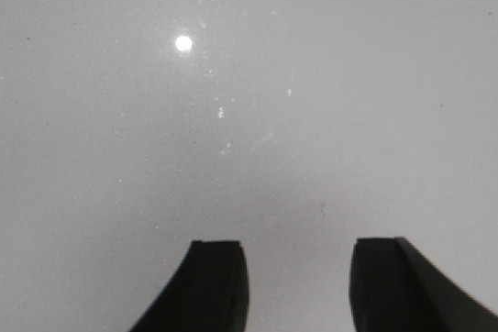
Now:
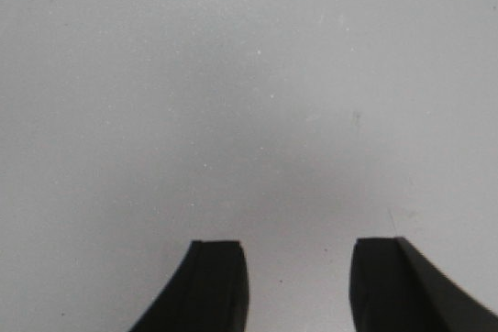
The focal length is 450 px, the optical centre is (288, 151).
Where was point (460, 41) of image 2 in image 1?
[413, 135]
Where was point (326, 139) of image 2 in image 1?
[294, 228]
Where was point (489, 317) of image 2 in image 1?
on the gripper
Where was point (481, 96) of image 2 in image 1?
[435, 185]
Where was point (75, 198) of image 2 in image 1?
[47, 294]
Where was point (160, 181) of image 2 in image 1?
[132, 274]
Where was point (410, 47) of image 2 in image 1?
[368, 141]
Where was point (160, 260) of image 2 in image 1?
out of view
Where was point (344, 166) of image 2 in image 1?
[311, 254]
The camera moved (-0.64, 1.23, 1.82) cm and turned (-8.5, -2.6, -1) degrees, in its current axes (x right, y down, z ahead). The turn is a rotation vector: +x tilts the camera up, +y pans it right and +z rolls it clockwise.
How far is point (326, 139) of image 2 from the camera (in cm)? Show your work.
In image 1: (294, 228)
Lens distortion: small
With the camera's turn undone = (294, 228) rotated by (8.5, 2.6, 1) degrees = (314, 161)
Disparity in y = 161 - 139 = 22 px
Pixels from centre = 161 - 151 = 10 px
Depth = (focal length * move down - pixels from centre * move ahead) / disparity = (450 * 1.23 - 10 * 1.82) / 22 = (553.5 - 18.2) / 22 = 535.3 / 22 = 24.3 cm
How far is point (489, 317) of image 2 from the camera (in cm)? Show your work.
In image 1: it moves with the camera, so can't triangulate
Estimated depth: about 7.7 cm
